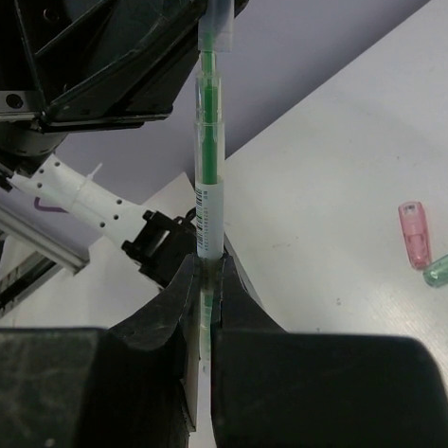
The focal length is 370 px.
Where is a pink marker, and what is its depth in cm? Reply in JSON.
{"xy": [411, 211], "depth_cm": 43.4}
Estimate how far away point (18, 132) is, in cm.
22.2
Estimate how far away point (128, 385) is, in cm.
4.5
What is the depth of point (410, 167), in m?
0.49
